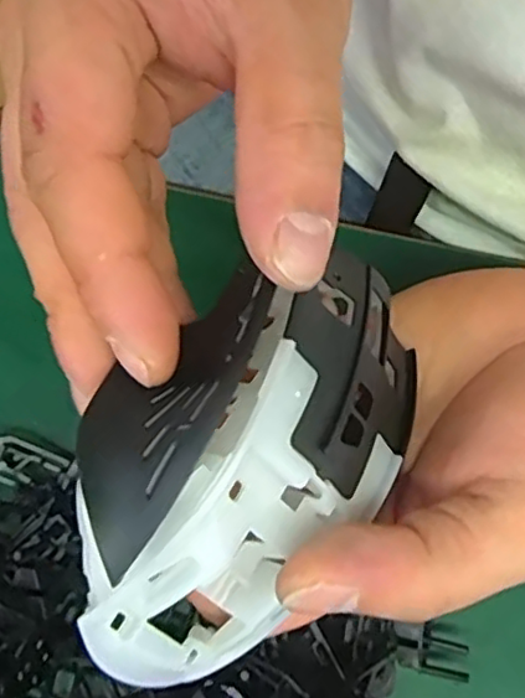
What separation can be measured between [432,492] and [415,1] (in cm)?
18.9

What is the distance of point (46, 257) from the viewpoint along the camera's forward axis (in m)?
0.173

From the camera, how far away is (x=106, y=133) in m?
0.156

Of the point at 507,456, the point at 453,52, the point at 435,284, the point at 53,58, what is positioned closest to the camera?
the point at 53,58

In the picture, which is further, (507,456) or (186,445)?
(507,456)

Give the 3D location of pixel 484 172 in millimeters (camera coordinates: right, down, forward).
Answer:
(96, -76, 307)

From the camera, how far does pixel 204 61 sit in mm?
178

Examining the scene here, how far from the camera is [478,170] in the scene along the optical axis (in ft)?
1.008

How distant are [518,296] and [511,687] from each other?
14.3 centimetres

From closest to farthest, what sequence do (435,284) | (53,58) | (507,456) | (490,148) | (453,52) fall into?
(53,58) → (507,456) → (435,284) → (453,52) → (490,148)

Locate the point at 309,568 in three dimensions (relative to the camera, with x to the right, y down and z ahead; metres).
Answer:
(0.010, 0.047, 0.161)

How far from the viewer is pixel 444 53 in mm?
277

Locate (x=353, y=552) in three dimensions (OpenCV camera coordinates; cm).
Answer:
(2.0, 4.4, 16.1)

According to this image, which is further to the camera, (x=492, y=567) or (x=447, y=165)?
(x=447, y=165)

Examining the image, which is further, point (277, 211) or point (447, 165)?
point (447, 165)

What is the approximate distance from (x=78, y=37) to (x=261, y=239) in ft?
0.190

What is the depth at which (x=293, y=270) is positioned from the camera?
0.164m

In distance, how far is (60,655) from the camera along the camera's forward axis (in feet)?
0.858

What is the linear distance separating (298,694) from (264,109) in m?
0.176

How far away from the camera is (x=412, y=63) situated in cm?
28.7

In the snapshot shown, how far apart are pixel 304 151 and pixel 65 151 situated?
5.1cm

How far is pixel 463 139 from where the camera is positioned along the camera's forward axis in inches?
11.98

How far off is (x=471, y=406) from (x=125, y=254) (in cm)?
10.6
